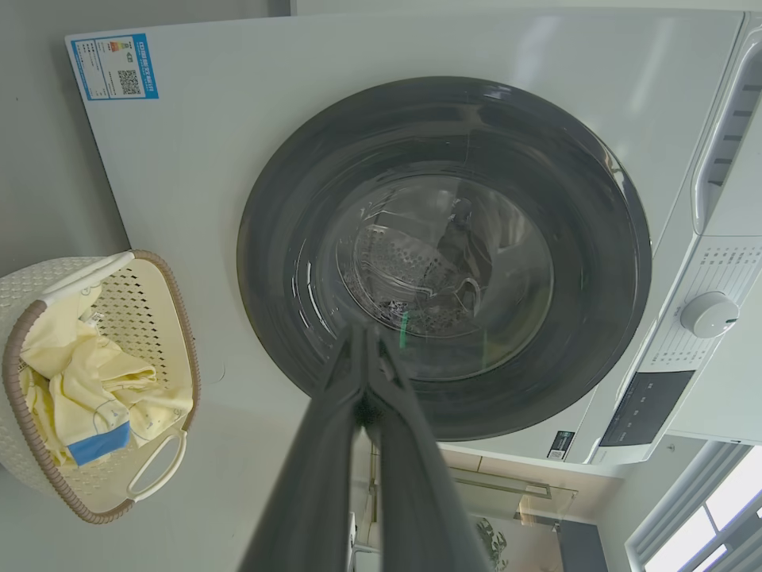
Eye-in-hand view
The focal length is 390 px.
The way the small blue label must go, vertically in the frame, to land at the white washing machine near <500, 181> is down.
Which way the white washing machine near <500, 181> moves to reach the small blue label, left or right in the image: left.
